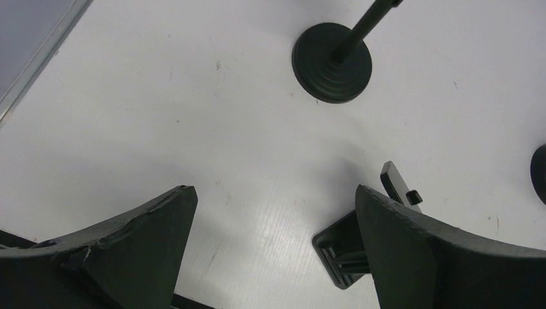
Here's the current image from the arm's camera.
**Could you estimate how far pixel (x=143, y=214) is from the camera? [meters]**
0.098 m from the camera.

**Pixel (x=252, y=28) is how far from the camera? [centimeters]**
Pixel (x=252, y=28) sits about 36.3 cm away.

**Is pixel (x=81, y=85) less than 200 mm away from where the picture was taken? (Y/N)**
N.

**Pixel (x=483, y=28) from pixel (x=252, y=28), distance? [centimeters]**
Looks like 39.6 cm.

